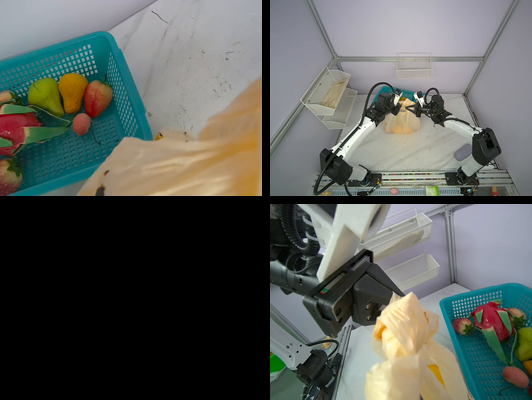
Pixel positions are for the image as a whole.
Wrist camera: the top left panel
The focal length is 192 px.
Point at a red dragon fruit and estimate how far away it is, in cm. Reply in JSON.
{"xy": [7, 129], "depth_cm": 34.3}
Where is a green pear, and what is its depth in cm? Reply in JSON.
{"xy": [45, 96], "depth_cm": 39.9}
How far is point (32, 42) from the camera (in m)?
0.47
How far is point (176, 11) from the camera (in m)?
0.57
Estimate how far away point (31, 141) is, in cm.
35.5
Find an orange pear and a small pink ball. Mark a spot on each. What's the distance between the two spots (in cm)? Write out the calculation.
Orange pear: at (72, 92), depth ≈ 40.8 cm
Small pink ball: at (81, 124), depth ≈ 38.4 cm
Offset across the image ≈ 6.3 cm
Depth offset = 40.8 − 38.4 = 2.4 cm
Total distance = √(offset across the image² + depth offset²) = √(6.3² + 2.4²) = 6.7 cm
